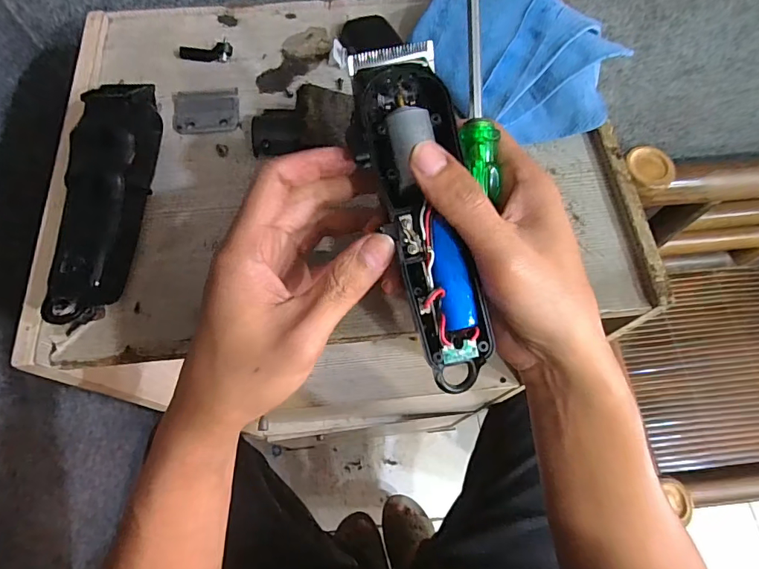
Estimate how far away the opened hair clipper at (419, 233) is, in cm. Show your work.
Endpoints: (390, 46), (450, 394)
Real span ≈ 18.3 cm
Apparent span = √((450 - 390)² + (394 - 46)²) = 353 px
Focal length ≈ 450 px
Distance from the camera = focal length × real span / apparent span = 450 × 18.3 / 353 = 23.3 cm
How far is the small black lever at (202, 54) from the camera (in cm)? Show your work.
Endpoints: (178, 51), (233, 51)
Real span ≈ 4.4 cm
Apparent span = 233 - 178 = 55 px
Distance from the camera = focal length × real span / apparent span = 450 × 4.4 / 55 = 36.0 cm
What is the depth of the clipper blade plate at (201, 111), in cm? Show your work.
Endpoints: (173, 114), (239, 109)
Real span ≈ 5.0 cm
Apparent span = √((239 - 173)² + (114 - 109)²) = 66 px
Distance from the camera = focal length × real span / apparent span = 450 × 5.0 / 66 = 34.1 cm
